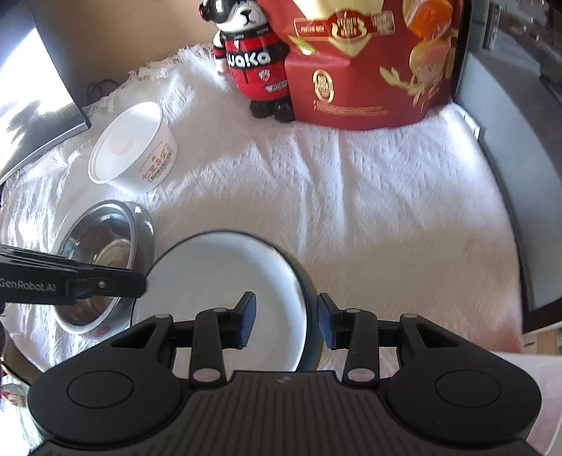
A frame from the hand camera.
| point 341,75 distance from viewpoint | 252 millimetres |
| point 195,154 depth value | 366 millimetres |
| distance from camera to point 350,124 | 323 millimetres |
| depth to point 250,84 | 299 millimetres |
